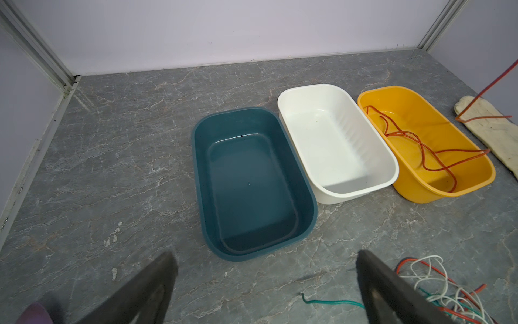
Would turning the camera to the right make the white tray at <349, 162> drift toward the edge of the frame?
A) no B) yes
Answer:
A
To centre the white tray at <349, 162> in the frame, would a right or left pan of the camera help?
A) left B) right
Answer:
B
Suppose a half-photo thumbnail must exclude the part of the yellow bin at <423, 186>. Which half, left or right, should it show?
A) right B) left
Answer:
B
